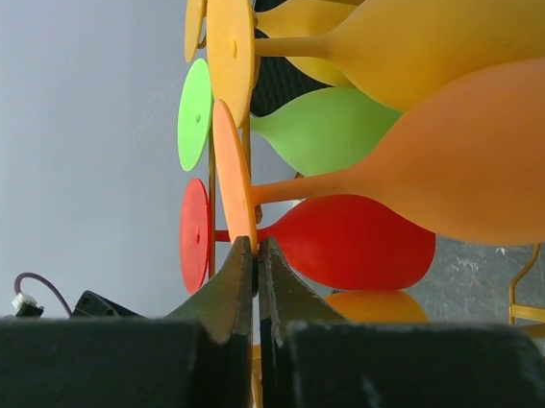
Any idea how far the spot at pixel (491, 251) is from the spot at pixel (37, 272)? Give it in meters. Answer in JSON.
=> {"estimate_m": 0.851}
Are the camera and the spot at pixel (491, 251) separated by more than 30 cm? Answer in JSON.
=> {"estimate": true}
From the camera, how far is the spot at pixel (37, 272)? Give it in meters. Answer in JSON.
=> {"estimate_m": 0.870}
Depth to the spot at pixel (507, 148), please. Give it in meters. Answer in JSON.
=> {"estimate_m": 0.142}
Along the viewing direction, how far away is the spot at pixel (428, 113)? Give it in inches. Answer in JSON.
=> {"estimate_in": 6.0}
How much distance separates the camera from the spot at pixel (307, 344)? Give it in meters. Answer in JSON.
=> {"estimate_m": 0.034}
